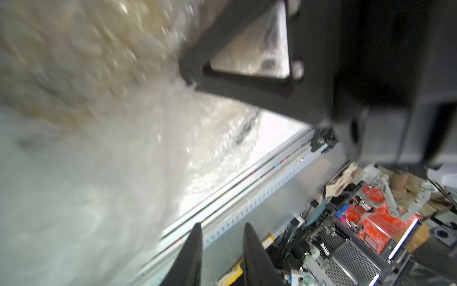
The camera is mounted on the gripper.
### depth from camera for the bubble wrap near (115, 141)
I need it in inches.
4.2 inches.

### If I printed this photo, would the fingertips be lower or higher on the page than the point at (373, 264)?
Higher.

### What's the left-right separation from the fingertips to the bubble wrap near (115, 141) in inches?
2.9 inches left.

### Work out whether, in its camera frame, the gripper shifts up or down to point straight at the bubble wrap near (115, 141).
Up.

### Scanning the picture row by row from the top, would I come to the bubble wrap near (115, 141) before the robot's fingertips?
Yes.

